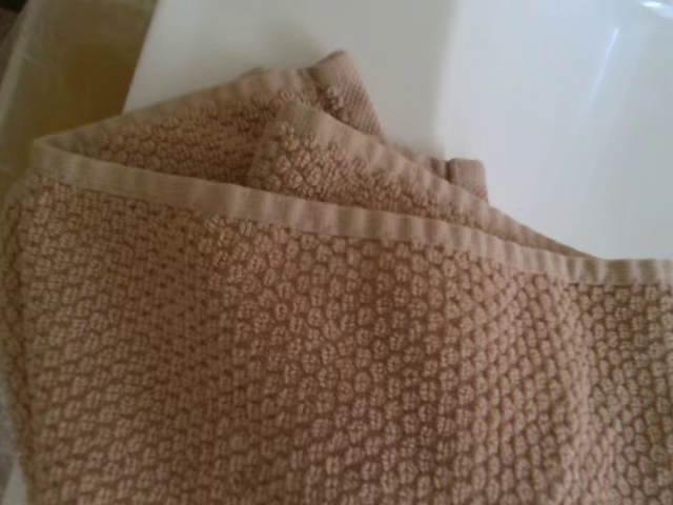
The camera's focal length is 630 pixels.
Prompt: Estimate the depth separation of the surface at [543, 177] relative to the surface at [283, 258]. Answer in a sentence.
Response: The difference in camera distance, the surface at [543, 177] minus the surface at [283, 258], is 0.118 meters.

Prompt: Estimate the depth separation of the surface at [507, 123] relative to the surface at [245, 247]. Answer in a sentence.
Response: The difference in camera distance, the surface at [507, 123] minus the surface at [245, 247], is 0.101 meters.

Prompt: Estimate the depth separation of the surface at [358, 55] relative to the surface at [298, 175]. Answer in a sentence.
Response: The difference in camera distance, the surface at [358, 55] minus the surface at [298, 175], is 0.050 meters.

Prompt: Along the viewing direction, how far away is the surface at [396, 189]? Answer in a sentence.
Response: From where the picture was taken, the surface at [396, 189] is about 0.184 meters away.

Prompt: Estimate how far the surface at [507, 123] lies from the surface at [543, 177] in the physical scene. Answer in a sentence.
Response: The 3D distance between the surface at [543, 177] and the surface at [507, 123] comes to 0.034 meters.

